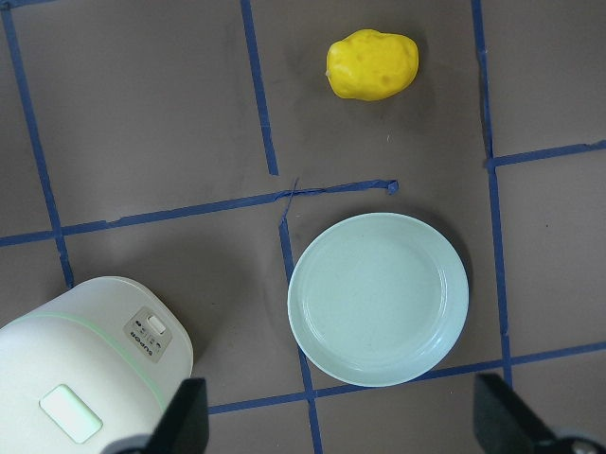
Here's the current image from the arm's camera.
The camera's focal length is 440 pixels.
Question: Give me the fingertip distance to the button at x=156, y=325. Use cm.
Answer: Approximately 30.9 centimetres.

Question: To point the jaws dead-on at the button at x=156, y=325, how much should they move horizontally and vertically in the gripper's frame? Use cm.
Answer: 15.6 centimetres to the left, 6.7 centimetres down.

